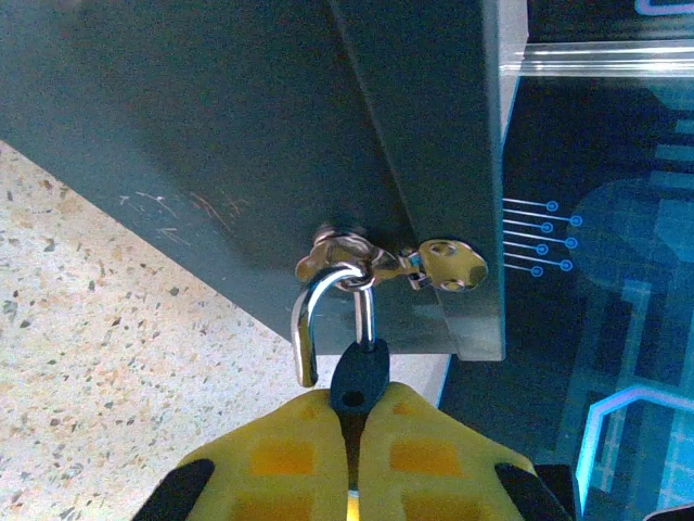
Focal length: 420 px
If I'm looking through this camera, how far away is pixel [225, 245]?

From the lens, pixel [225, 245] is about 11.1 cm away.

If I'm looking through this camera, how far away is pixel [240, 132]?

From the lens, pixel [240, 132] is about 6.9 cm away.

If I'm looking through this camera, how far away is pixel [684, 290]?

From the lens, pixel [684, 290] is about 58.8 cm away.

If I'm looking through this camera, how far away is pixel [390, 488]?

From the lens, pixel [390, 488] is about 5.6 cm away.

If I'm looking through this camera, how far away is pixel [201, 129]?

From the lens, pixel [201, 129] is about 7.1 cm away.

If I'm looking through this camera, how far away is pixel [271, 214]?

From the lens, pixel [271, 214] is about 9.0 cm away.

